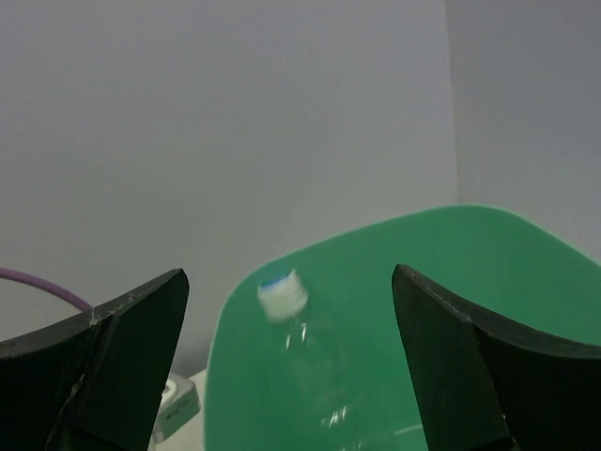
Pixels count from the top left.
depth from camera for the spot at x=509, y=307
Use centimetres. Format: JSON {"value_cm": 25.9}
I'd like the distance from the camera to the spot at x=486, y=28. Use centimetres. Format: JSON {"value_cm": 42.2}
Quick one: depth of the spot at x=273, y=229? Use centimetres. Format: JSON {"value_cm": 50.7}
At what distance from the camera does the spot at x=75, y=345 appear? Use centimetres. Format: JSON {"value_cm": 7.7}
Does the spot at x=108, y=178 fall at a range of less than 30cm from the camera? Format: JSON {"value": false}
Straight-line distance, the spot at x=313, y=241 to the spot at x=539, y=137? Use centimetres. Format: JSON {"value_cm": 30.6}
